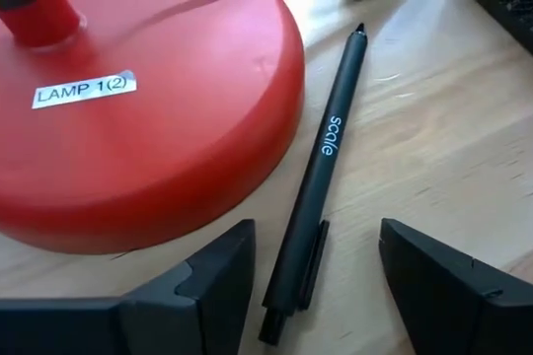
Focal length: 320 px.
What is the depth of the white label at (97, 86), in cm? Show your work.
Real size ≈ 3.2 cm
Endpoints: (34, 100), (136, 79)
Size in pixels = sqrt((136 - 34)^2 + (100 - 79)^2) = 104 px
Depth = focal length * real size / size in pixels = 320 * 3.2 / 104 = 9.8 cm
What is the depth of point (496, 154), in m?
0.123
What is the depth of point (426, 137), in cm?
12.7
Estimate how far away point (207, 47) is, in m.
0.114
